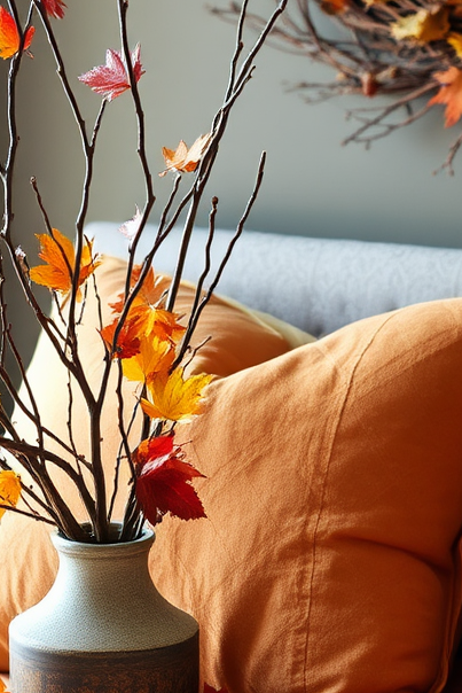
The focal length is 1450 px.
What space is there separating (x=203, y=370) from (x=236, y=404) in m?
0.12

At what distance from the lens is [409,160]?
2.26 m

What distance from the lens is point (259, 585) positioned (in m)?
1.53

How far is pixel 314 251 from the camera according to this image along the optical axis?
2.15m

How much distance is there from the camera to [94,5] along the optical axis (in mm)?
2573

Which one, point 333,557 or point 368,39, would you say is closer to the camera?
point 333,557

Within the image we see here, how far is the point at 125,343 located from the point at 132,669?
309 millimetres

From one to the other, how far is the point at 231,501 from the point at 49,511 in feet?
0.79

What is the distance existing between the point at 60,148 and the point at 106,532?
1.36 metres

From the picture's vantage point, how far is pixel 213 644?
1.55m

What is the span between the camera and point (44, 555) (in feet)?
5.34

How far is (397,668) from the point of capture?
1505 mm

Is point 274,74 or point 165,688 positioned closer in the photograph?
point 165,688

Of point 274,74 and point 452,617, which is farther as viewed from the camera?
point 274,74

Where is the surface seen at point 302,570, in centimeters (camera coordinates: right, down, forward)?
(8, 24, 153)

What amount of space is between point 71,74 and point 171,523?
122cm

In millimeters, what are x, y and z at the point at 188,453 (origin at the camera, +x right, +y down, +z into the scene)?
(-47, 120, 1613)

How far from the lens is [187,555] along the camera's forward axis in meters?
1.57

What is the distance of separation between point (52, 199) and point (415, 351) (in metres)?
1.26

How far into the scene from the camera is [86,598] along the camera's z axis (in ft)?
4.58

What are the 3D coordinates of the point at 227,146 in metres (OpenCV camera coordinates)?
(-0.01, -0.34, 2.43)
